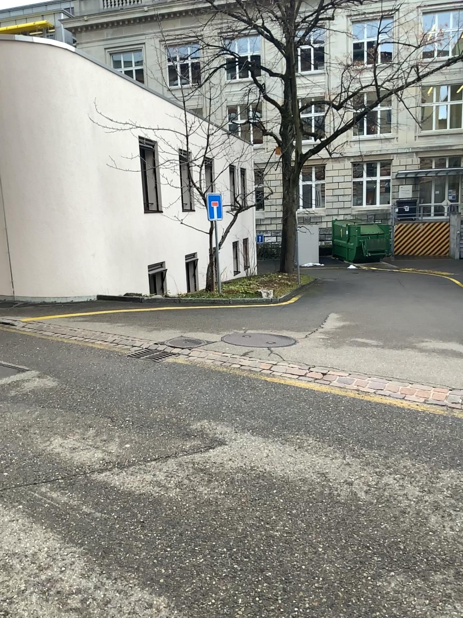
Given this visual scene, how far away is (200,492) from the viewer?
2.89 metres

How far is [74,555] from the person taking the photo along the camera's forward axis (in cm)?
236

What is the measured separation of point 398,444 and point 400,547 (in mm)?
1139

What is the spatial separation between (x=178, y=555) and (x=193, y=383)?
2424 mm

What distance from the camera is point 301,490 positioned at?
115 inches

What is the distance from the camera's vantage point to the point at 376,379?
4832mm

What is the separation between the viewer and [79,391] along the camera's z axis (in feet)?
14.7

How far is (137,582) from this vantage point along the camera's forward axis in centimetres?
220

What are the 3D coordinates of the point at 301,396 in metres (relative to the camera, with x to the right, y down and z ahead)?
(0.61, 0.81, 4.43)

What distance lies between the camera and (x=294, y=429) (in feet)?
12.3

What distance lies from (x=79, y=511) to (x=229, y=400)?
182 cm

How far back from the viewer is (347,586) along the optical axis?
219cm

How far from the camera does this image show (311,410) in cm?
411

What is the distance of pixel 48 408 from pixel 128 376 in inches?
38.1

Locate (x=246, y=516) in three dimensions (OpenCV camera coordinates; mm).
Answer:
(80, 1111, 2664)

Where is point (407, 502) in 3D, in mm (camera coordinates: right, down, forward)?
(965, 1089, 2801)

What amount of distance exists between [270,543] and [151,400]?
2.06 meters
